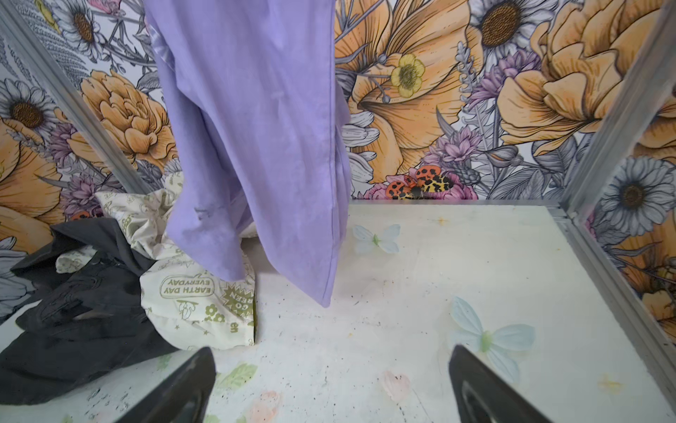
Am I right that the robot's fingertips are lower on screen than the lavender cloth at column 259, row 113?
Yes.
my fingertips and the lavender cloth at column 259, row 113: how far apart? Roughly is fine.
The gap is 17 cm.
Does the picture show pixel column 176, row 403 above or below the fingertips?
Pixel column 176, row 403 appears below the fingertips in the picture.
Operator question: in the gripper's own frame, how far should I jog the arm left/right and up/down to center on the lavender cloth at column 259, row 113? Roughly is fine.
It's 5 cm to the left and 8 cm up in the gripper's frame.
